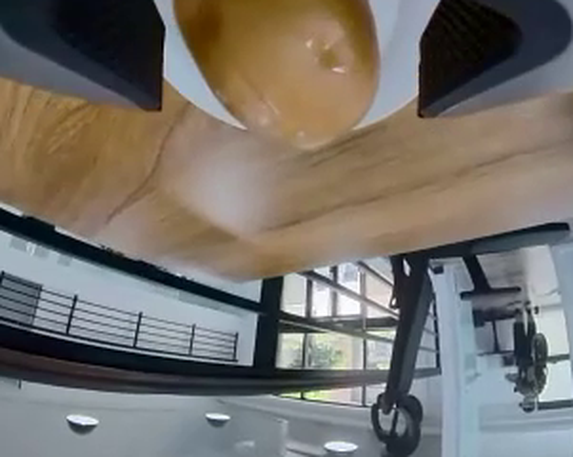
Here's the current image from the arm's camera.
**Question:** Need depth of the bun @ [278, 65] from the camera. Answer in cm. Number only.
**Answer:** 8

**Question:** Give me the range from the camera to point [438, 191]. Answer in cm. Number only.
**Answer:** 24

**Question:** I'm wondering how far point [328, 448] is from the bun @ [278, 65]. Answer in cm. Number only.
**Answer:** 517

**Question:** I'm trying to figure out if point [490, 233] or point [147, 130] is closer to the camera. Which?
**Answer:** point [147, 130]

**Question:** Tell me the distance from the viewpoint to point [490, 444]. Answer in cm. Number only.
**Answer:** 285

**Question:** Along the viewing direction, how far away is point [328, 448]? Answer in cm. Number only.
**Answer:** 380

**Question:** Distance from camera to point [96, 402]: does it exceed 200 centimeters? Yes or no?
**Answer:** Yes

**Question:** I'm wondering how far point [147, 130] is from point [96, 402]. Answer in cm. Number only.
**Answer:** 620

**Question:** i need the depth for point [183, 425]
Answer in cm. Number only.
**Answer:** 501

